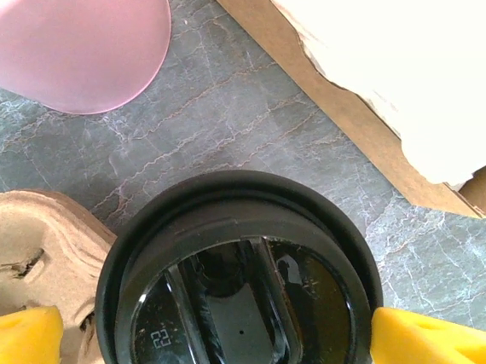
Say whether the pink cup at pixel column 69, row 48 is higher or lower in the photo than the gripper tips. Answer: higher
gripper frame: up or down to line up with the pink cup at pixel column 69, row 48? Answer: up
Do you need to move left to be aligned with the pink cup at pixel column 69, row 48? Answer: yes
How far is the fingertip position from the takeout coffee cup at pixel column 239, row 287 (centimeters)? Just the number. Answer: 1.2
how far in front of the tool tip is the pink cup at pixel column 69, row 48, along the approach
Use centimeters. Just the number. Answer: 5.5
